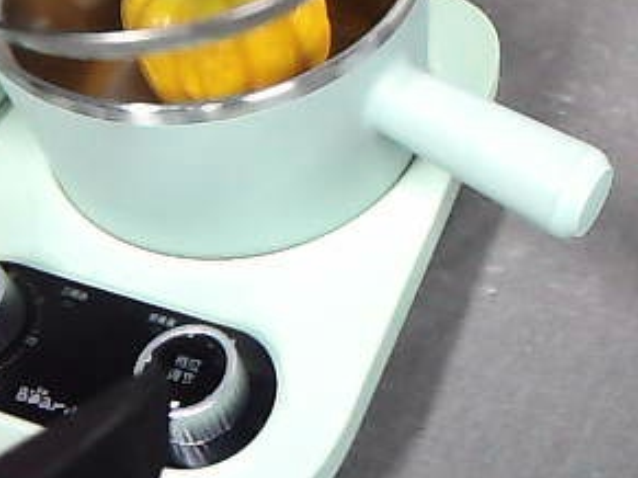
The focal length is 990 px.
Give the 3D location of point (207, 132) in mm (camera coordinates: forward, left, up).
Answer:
(316, 34, 33)

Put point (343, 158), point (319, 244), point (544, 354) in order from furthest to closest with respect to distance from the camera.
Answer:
point (544, 354)
point (319, 244)
point (343, 158)

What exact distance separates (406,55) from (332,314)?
0.313 ft

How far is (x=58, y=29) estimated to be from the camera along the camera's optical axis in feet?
1.275

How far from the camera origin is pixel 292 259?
1.223 feet

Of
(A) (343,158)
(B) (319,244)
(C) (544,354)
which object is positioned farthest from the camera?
(C) (544,354)

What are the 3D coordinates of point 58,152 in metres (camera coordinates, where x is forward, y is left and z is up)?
(0.356, 0.087, 0.030)

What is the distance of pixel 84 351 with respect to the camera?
0.360 meters

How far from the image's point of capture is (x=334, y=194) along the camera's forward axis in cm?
36.0

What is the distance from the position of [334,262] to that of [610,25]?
229mm

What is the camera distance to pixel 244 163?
331 millimetres

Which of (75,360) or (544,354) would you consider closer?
(75,360)

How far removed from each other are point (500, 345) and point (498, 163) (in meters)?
0.117

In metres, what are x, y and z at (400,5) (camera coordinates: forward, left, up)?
(0.320, -0.026, 0.077)

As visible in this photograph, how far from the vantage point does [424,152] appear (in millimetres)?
331

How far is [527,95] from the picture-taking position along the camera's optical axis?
478 millimetres

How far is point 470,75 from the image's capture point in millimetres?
417

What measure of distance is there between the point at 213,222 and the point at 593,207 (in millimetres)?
134

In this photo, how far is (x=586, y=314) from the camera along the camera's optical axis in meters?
0.407

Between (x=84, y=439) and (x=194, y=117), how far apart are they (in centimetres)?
21.1

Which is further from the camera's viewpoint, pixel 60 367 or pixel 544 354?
pixel 544 354

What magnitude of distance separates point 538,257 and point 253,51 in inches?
5.92
